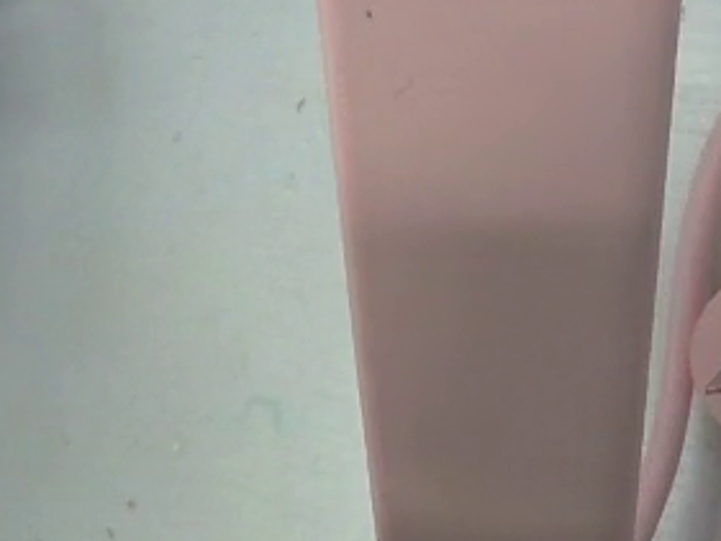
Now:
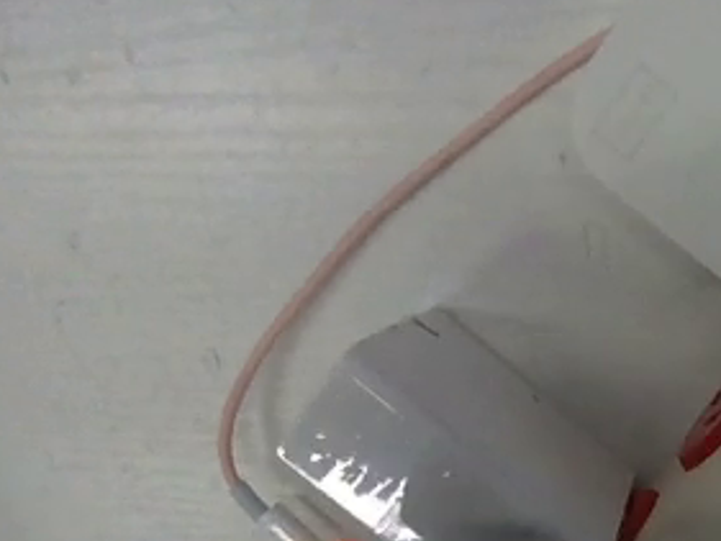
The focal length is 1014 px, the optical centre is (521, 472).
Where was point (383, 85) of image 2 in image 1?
out of view
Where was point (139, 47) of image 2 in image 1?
out of view
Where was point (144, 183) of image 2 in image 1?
out of view
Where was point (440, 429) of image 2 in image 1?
moved
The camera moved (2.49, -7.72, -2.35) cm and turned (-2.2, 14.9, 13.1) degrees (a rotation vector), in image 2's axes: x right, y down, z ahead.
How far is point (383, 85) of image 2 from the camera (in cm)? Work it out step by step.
Match in image 1: out of view, so can't triangulate
Depth ≈ 20.5 cm
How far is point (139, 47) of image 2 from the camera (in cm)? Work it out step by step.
Match in image 1: out of view, so can't triangulate
Depth ≈ 21.1 cm
